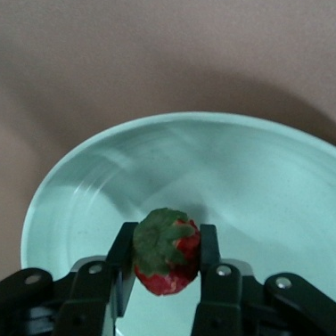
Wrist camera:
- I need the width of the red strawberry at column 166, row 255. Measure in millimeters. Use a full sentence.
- Edge to edge, the red strawberry at column 166, row 255 spans 27 millimeters.
